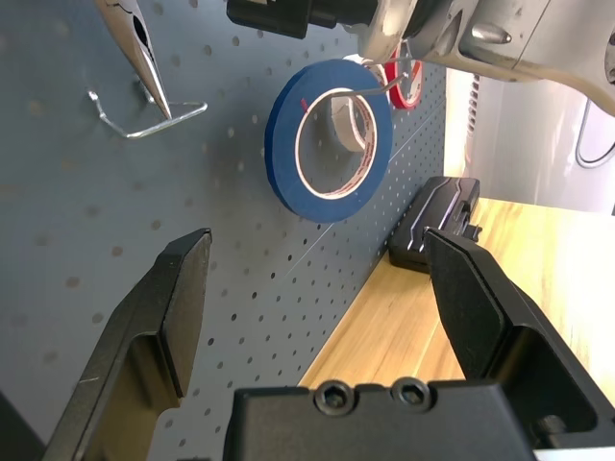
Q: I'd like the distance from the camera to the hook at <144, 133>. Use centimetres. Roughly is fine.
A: 18 cm
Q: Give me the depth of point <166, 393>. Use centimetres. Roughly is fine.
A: 9 cm
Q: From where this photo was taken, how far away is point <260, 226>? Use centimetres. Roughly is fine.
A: 28 cm
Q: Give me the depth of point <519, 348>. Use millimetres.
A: 83 mm
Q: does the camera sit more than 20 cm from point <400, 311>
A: yes
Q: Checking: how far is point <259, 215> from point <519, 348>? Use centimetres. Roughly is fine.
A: 21 cm
